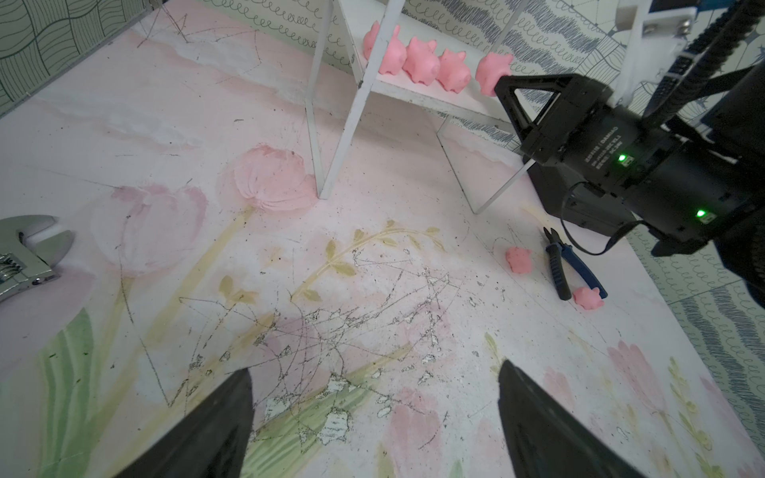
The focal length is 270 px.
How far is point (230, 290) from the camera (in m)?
0.255
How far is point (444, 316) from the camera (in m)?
0.339
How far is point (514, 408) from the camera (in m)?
0.088
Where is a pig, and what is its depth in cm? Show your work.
Pixel: (492, 68)
Edges: (476, 71), (505, 75)
Apparent size = sqrt((505 - 476)^2 + (75 - 71)^2) = 29 px
True size ≈ 3.0 cm
Depth = focal length * true size / apparent size = 270 * 3.0 / 29 = 27.9 cm
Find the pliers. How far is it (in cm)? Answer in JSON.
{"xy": [559, 249], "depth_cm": 49.8}
